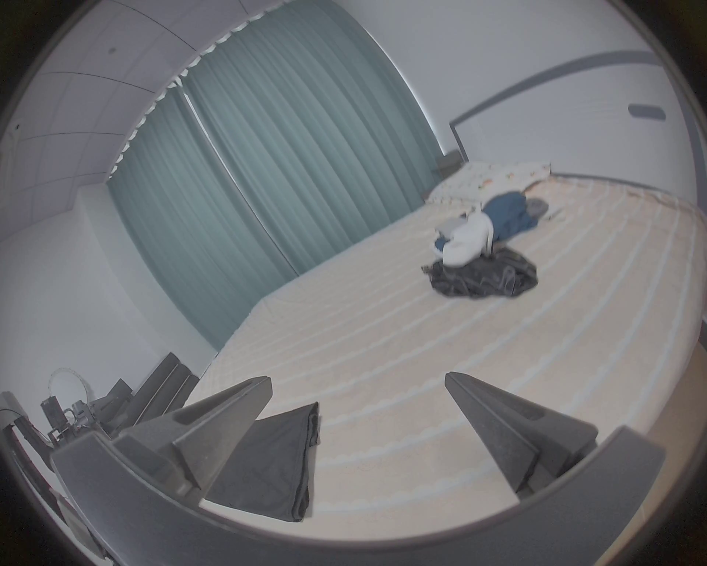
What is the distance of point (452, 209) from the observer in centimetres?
87.5

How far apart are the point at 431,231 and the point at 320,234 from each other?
1.08 m

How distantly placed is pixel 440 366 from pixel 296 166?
5.497 ft

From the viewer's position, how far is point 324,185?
1.47 meters

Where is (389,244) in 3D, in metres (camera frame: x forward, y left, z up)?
(0.962, -0.186, 0.200)

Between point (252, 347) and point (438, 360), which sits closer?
point (438, 360)

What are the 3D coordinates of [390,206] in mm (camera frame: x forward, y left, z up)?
(1573, -323, 669)

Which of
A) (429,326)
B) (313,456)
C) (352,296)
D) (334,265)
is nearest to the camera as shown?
(313,456)

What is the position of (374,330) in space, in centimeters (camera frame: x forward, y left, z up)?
(47.7, -5.5, -11.9)

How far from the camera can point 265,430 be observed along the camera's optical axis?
33.7 centimetres

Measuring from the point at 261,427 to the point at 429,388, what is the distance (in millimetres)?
380

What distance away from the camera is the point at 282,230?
1604mm

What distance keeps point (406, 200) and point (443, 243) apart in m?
1.24

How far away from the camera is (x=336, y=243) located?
1684 millimetres

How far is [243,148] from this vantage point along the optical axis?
1281mm

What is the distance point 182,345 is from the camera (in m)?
1.72

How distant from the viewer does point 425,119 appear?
4.106 ft

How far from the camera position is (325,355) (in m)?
0.49

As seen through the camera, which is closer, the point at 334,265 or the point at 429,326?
the point at 429,326

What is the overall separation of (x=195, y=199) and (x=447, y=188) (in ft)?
6.97

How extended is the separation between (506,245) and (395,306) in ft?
1.19

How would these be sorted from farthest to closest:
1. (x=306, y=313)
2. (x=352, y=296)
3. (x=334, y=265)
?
(x=334, y=265) > (x=306, y=313) > (x=352, y=296)

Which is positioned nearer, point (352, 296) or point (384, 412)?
point (384, 412)
